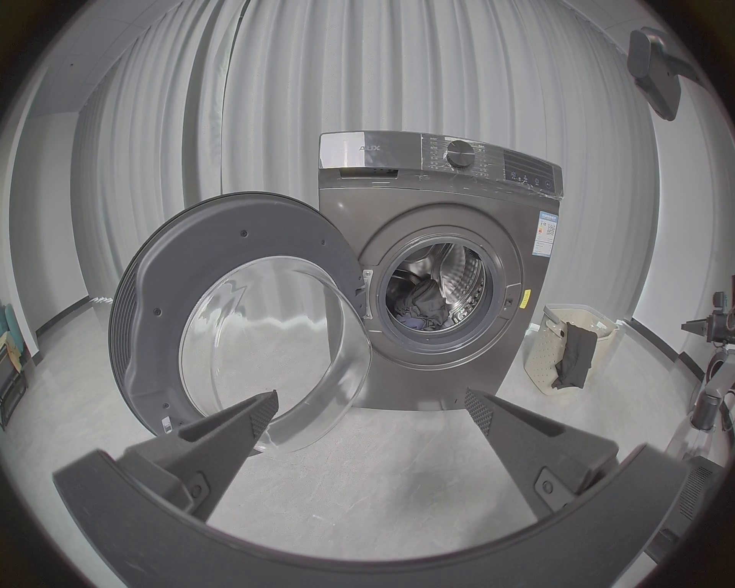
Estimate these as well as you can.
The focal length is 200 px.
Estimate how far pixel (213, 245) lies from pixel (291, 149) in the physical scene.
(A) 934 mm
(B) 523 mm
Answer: (A) 934 mm
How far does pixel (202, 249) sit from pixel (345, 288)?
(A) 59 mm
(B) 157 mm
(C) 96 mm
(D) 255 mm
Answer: (D) 255 mm
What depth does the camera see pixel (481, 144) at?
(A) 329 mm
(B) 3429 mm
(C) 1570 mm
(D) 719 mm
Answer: (A) 329 mm
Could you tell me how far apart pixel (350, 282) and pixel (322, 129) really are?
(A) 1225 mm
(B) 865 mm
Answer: (B) 865 mm
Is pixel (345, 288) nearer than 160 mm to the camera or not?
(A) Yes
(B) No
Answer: (B) No
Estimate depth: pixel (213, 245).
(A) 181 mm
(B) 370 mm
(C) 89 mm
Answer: (A) 181 mm
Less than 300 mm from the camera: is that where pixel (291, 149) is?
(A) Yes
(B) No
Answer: (B) No
